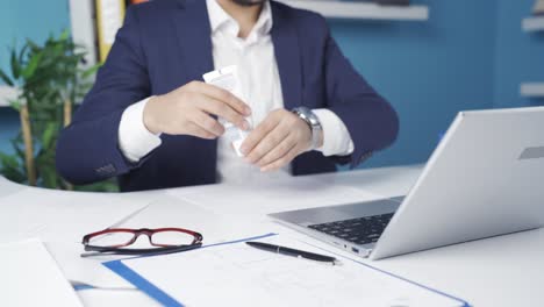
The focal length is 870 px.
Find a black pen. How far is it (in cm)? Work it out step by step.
Location: (292, 251)
Edges: (245, 242), (336, 261)
Apparent size = sqrt((336 - 245)^2 + (261 - 242)^2) = 93 px
Physical size: about 10.6 cm
Depth = focal length * physical size / apparent size = 870 * 10.6 / 93 = 99.2 cm
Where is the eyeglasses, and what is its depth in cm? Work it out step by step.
Location: (130, 237)
Edges: (83, 243), (201, 238)
Apparent size = sqrt((201 - 83)^2 + (243 - 238)^2) = 118 px
Physical size: about 14.7 cm
Depth = focal length * physical size / apparent size = 870 * 14.7 / 118 = 108.4 cm
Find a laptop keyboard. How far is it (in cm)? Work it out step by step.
Location: (356, 228)
Edges: (308, 227), (388, 222)
Apparent size = sqrt((388 - 308)^2 + (227 - 222)^2) = 80 px
Physical size: about 10.0 cm
Depth = focal length * physical size / apparent size = 870 * 10.0 / 80 = 108.8 cm
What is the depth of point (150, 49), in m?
1.641
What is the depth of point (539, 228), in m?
1.148
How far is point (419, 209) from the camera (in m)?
0.947
